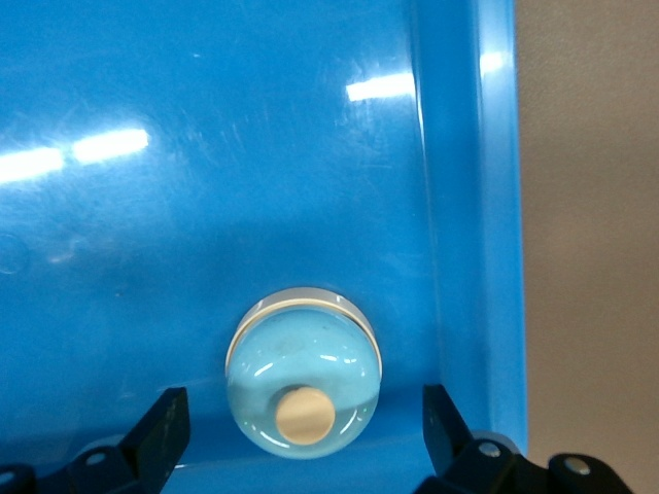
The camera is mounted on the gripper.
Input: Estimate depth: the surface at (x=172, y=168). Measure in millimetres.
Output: 158
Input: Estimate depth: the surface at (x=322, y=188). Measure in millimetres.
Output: 160
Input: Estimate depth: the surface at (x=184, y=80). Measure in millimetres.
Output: 151
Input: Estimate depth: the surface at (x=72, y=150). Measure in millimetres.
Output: 156
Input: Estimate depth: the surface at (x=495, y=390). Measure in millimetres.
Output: 150
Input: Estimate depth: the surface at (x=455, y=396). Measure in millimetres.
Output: 169
